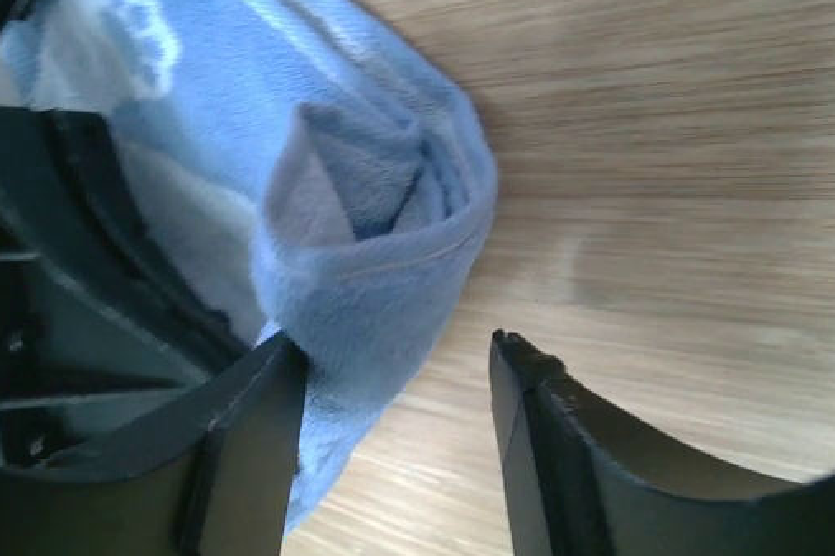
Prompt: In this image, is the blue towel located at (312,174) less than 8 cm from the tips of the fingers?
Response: yes

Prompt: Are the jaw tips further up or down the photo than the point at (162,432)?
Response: up

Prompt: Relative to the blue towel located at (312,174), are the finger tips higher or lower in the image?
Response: lower

